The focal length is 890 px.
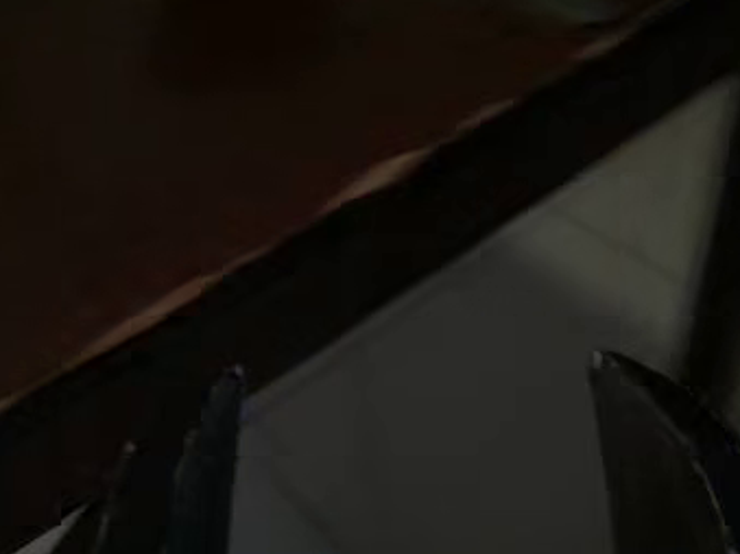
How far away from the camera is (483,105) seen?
0.257 m

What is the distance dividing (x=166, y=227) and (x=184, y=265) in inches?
0.63

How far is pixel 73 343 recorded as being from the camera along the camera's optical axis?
208mm

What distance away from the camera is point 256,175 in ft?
0.805

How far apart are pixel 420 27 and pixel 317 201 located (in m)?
0.087

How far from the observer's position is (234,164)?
0.250 meters

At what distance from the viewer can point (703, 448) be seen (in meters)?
0.085

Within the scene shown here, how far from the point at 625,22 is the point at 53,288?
0.188 m

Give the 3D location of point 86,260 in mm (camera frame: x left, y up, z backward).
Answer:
(73, 4, -229)

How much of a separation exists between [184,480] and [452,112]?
0.624ft

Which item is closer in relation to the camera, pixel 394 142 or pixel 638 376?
pixel 638 376

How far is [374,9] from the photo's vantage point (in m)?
0.300

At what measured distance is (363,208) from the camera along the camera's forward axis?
24.0 centimetres

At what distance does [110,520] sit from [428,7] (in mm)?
248

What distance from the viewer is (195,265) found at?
22.3 cm

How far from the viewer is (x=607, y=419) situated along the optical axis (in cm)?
10.6

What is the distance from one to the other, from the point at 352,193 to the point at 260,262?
0.104 ft

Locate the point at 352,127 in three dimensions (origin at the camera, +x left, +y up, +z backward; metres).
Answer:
(0.005, 0.043, -0.256)

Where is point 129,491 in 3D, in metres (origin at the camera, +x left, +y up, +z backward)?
(0.022, -0.019, -0.080)
